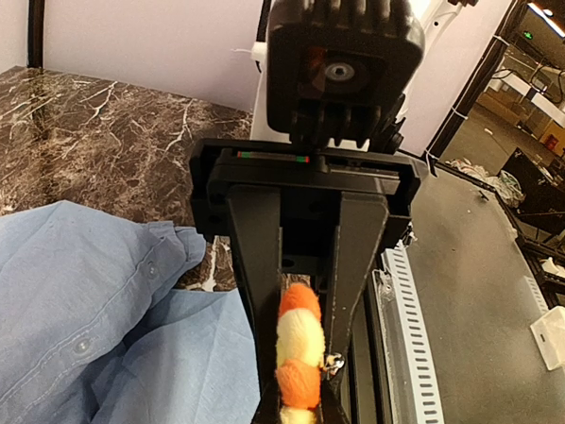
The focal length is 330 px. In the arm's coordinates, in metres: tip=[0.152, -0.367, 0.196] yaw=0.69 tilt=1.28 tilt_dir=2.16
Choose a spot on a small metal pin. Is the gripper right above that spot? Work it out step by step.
Small metal pin: pixel (333, 361)
Where the gripper would land: (292, 396)
Gap right in the picture ≈ 0.007 m
Gap up in the picture ≈ 0.006 m
Picture right, in the arm's axes = (cos(yaw), sin(yaw)) = (cos(0.69), sin(0.69)) = (0.771, 0.637)
Picture up, in the arm's axes = (-sin(yaw), cos(yaw)) = (-0.637, 0.771)
Move = gap right * picture right + gap up * picture up = 0.007 * (0.771, 0.637) + 0.006 * (-0.637, 0.771) = (0.002, 0.009) m
Goal = tip + move = (0.152, -0.367) + (0.002, 0.009) = (0.154, -0.358) m
Distance to move = sqrt(0.002^2 + 0.009^2) = 0.009 m
Lined up (within 0.02 m)? 0.009 < 0.02, so yes
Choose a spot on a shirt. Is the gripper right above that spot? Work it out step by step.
Shirt: pixel (100, 340)
Where the gripper would land: (292, 396)
Gap right in the picture ≈ -0.090 m
Gap up in the picture ≈ 0.043 m
Picture right, in the arm's axes = (cos(yaw), sin(yaw)) = (cos(0.69), sin(0.69)) = (0.771, 0.637)
Picture up, in the arm's axes = (-sin(yaw), cos(yaw)) = (-0.637, 0.771)
Move = gap right * picture right + gap up * picture up = -0.090 * (0.771, 0.637) + 0.043 * (-0.637, 0.771) = (-0.097, -0.024) m
Goal = tip + move = (0.152, -0.367) + (-0.097, -0.024) = (0.055, -0.391) m
Distance to move = sqrt((-0.097)^2 + (-0.024)^2) = 0.100 m
Lined up (within 0.02 m)? 0.100 >= 0.02, so no
